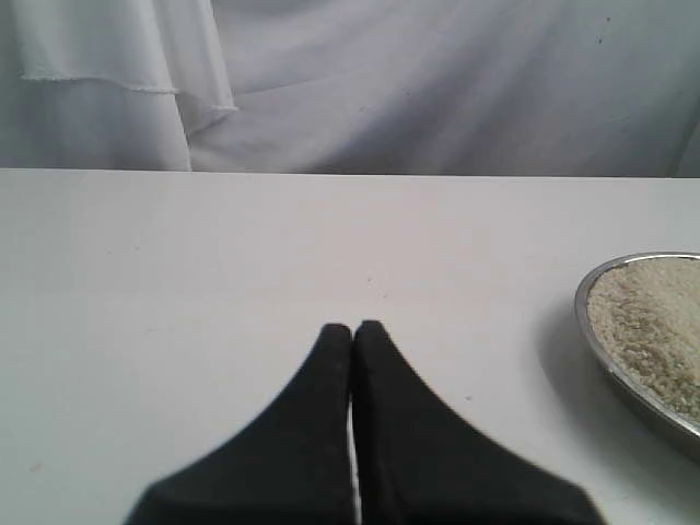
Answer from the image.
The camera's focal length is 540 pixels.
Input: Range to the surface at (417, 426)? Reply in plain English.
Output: Its depth is about 76 mm.
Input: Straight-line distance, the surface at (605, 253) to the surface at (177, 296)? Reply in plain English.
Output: approx 395 mm
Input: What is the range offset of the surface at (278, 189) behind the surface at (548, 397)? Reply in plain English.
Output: Looks like 258 mm.
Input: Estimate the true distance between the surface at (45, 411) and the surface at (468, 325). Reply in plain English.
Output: Somewhere around 301 mm.
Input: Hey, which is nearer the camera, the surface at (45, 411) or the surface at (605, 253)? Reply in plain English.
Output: The surface at (45, 411) sits closer.
